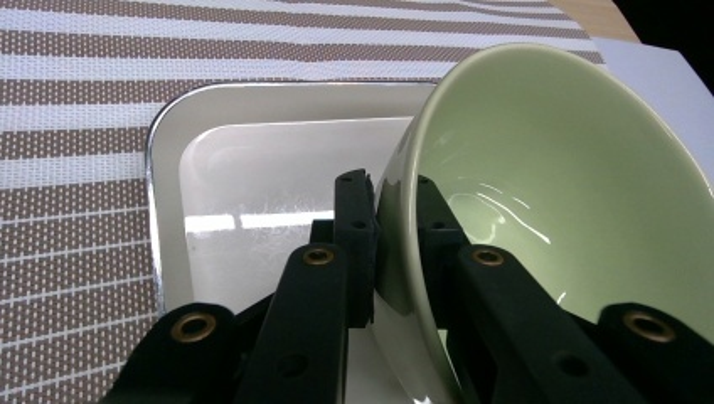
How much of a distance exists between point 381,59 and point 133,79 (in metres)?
0.117

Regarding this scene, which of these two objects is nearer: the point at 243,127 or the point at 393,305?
the point at 393,305

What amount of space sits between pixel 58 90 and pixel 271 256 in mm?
103

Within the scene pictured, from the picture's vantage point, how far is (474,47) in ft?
0.724

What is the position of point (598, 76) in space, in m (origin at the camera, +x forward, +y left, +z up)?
(0.108, -0.072, 0.038)

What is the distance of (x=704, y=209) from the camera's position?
4.11 inches

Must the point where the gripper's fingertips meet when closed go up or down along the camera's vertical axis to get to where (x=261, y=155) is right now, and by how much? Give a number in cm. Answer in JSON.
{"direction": "up", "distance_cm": 2.1}

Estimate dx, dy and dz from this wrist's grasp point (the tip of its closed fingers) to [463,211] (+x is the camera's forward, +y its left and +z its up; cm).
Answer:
(5.5, -3.9, -0.2)

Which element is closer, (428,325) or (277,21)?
(428,325)

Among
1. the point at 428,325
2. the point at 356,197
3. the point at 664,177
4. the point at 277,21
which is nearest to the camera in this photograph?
the point at 428,325

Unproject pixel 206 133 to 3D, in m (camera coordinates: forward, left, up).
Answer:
(0.145, 0.060, 0.027)

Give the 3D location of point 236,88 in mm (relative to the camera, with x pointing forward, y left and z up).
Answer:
(141, 46, 44)

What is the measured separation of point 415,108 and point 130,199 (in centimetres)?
12.9

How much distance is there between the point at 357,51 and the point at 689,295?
0.552ft

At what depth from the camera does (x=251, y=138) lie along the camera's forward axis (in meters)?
0.150

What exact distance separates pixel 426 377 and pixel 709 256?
94mm

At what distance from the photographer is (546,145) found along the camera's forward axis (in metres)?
0.132

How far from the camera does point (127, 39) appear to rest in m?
0.154

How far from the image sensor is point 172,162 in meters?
0.133

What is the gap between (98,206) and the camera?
4.93 inches

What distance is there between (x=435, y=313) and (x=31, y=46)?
176 mm

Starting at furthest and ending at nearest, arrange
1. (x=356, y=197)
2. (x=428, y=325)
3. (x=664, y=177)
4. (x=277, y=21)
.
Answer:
1. (x=277, y=21)
2. (x=664, y=177)
3. (x=356, y=197)
4. (x=428, y=325)

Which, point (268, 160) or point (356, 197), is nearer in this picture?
point (356, 197)

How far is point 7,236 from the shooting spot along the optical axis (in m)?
0.113

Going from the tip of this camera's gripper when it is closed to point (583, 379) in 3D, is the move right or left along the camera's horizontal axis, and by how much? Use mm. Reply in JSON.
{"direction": "right", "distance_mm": 18}

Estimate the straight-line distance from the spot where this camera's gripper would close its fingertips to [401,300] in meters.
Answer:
0.041

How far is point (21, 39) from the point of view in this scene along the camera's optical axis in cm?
14.0
